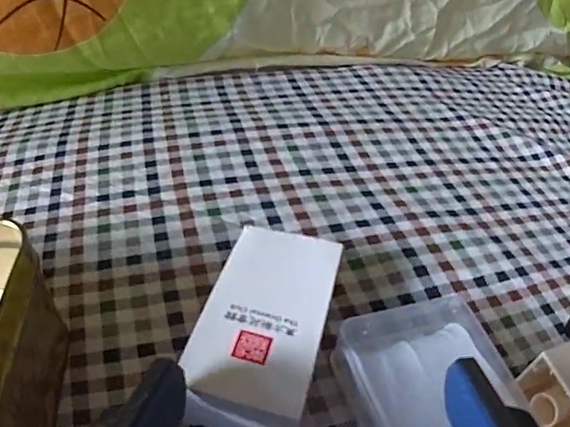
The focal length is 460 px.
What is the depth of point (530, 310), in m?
0.196
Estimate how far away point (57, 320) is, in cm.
14.4
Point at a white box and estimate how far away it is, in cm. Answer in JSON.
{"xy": [249, 355], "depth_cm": 13.2}
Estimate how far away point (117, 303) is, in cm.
17.4
